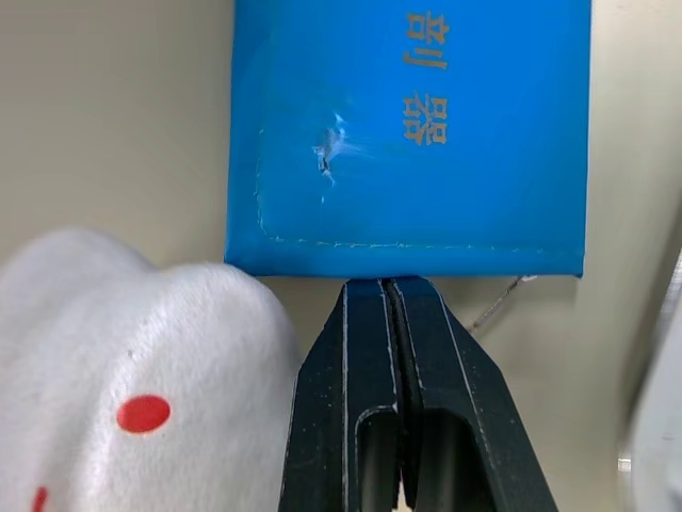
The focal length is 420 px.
is the point at [88, 308] closer than 34 mm to the camera
(A) Yes
(B) No
B

Find out if the point at [566, 153] is farther than 60 mm from the camera
(A) Yes
(B) No
A

Can you measure the point at [44, 356] to the point at [88, 308]? No need to be exact.
11 mm

the depth at the point at [379, 113]?
(A) 87 mm
(B) 135 mm
A

